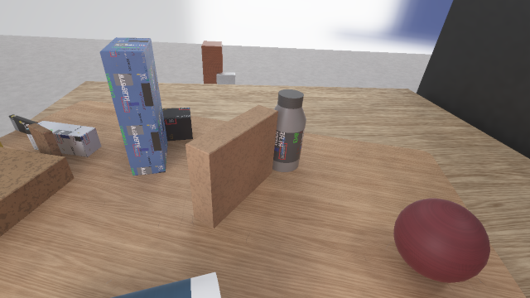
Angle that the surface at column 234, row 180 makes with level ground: 90 deg
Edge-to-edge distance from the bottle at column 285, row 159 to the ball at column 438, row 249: 13.4 cm
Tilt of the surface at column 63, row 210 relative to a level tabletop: 0 deg
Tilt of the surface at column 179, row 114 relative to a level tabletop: 2 deg
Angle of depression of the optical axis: 32 deg
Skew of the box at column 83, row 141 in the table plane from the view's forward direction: 84 deg
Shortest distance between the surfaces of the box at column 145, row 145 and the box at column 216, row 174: 8.1 cm
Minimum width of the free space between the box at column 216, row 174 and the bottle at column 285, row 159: 0.8 cm
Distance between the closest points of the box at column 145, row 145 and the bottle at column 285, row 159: 13.0 cm
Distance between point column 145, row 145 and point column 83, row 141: 9.8 cm
